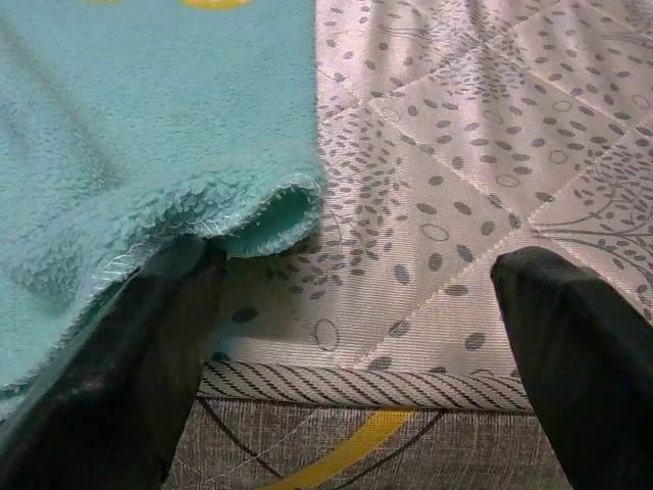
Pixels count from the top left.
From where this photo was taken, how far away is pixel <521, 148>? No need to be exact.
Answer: Around 206mm.
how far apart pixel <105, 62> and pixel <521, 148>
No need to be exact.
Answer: Around 211mm.
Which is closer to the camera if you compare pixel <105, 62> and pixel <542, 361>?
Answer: Pixel <542, 361>.
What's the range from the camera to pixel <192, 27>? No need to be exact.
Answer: Around 230mm.
